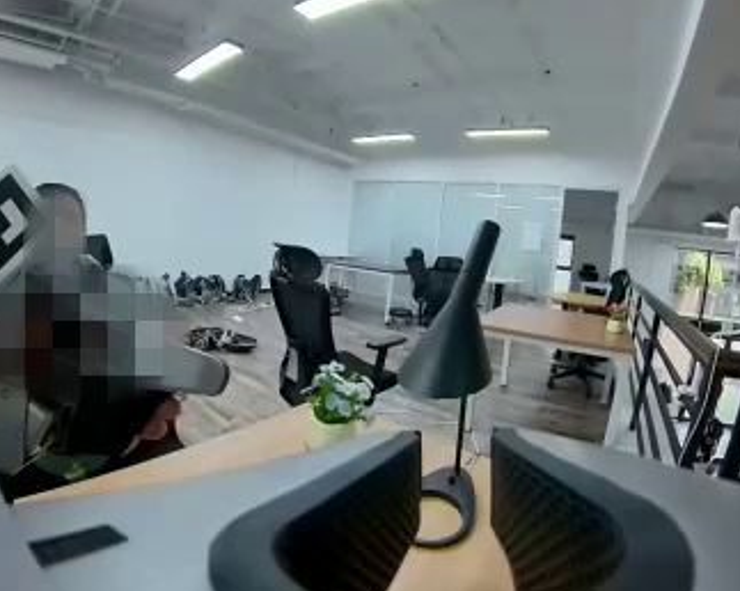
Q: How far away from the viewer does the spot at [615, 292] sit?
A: 238cm
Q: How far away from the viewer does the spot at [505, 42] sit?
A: 308cm
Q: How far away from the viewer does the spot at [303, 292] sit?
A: 158cm
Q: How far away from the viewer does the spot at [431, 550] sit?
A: 48cm
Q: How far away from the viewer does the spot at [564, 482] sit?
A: 7cm
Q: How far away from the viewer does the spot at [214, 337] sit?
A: 353cm
